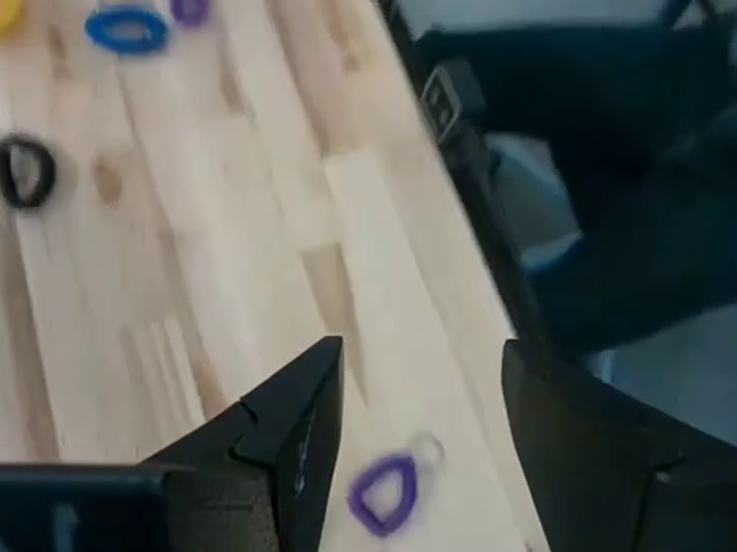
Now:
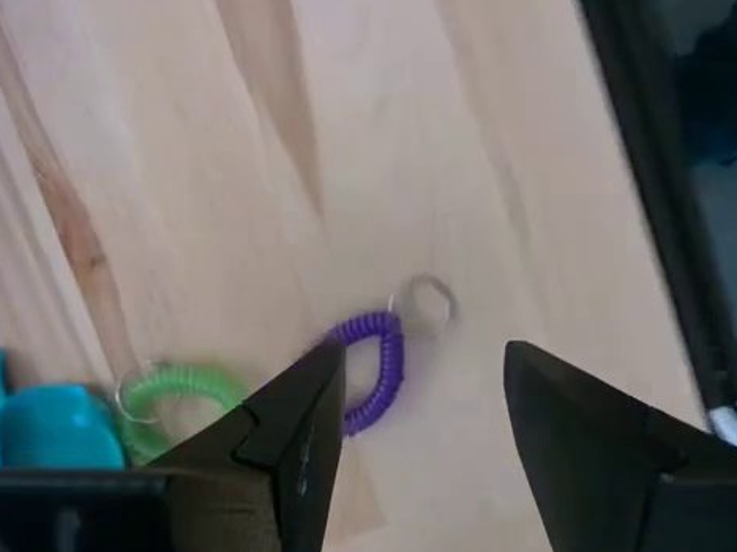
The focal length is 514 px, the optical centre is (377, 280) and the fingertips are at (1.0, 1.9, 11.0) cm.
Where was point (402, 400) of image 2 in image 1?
[416, 514]
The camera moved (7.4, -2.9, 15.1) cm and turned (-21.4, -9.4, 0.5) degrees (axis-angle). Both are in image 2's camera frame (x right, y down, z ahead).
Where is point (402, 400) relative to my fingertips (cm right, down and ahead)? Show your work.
Match in image 1: (416, 514)
Lens distortion: small
Without the rotation = (416, 514) rotated by (21.4, 9.4, -0.5) degrees = (497, 310)
Disparity in x = 497 - 402 = 95 px
Pixels from centre = 497 - 377 = 120 px
Depth = (focal length * move right - pixels from centre * move ahead) / disparity = (514 * 7.4 - 120 * 15.1) / 95 = (3803.6 - 1812) / 95 = 1991.6 / 95 = 21.0 cm
Right of the camera = (x - centre x) * depth / focal length = (402 - 377) * 21.0 / 514 = 1.0 cm
Down from the camera = (y - centre y) * depth / focal length = (400 - 280) * 21.0 / 514 = 4.9 cm
Offset = (right, down, depth) - fingertips = (1.0, 4.9, 21.0) - (1.0, 1.9, 11.0) = (0.0, 3.0, 10.0) cm
Between the fingers? no
